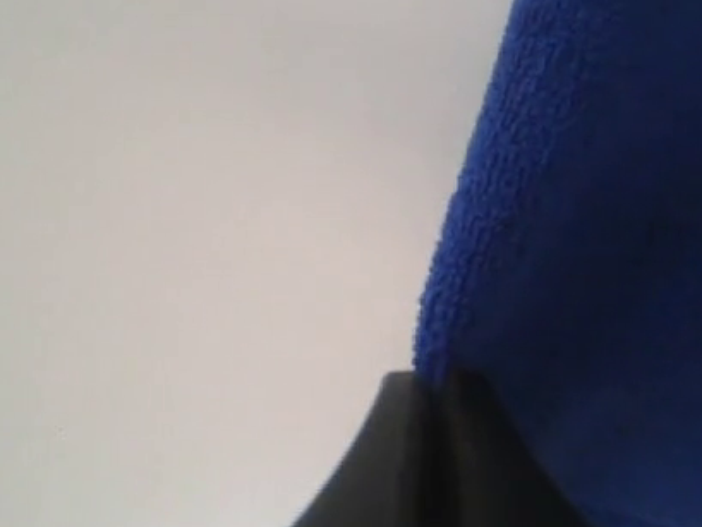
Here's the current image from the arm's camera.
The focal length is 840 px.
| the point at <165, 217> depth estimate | 26.7 cm. |
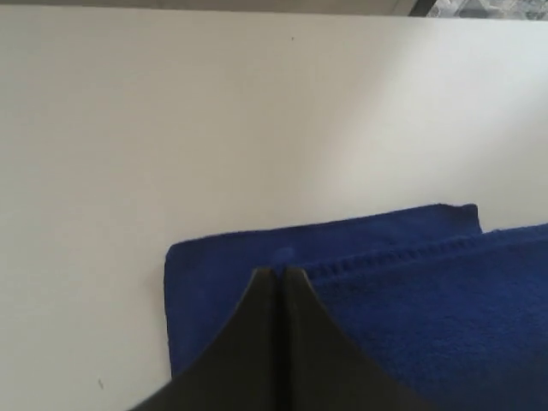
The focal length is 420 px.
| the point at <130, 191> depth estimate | 34.0 cm. |
